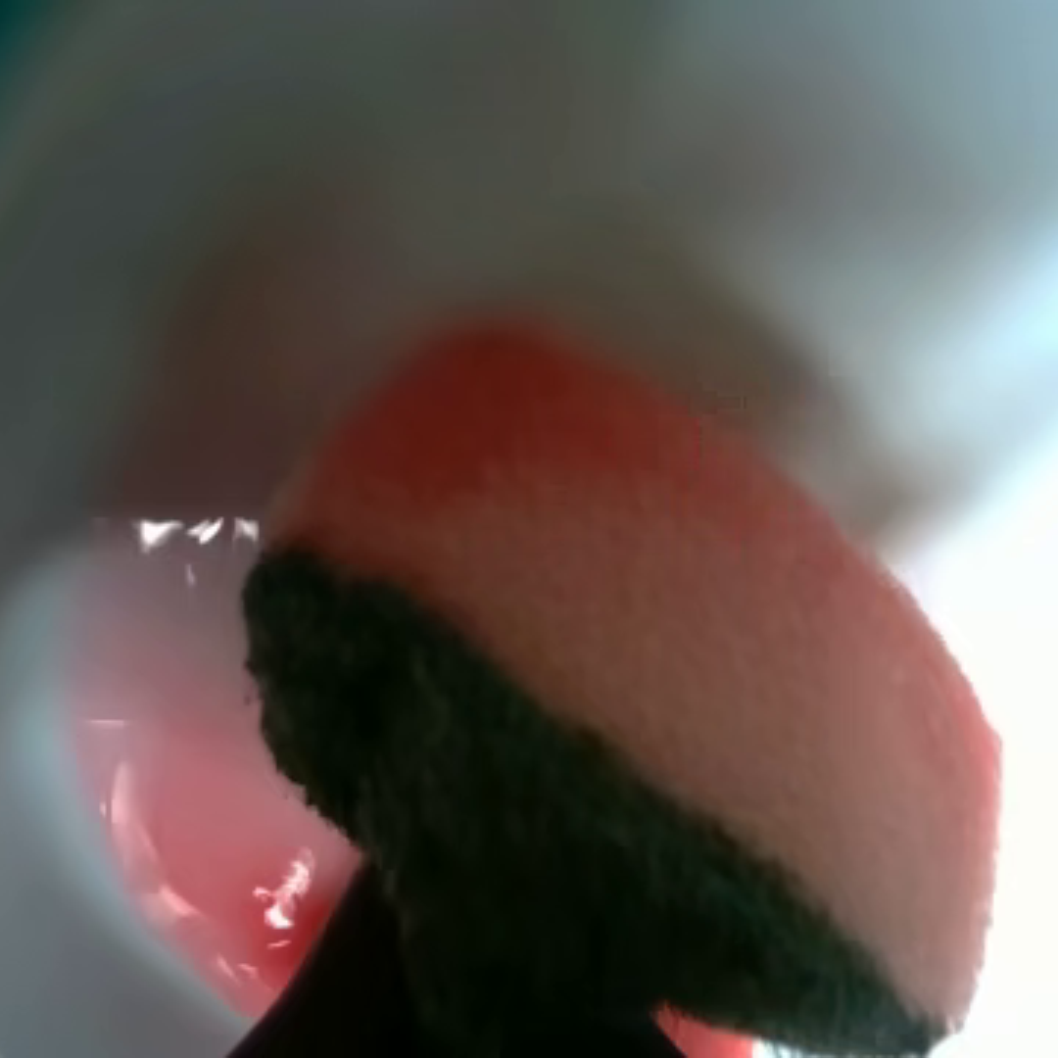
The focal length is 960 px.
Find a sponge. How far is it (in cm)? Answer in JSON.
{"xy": [624, 721], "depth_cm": 6.4}
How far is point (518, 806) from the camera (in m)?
0.06
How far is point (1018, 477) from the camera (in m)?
0.08
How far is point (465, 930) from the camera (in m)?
0.06
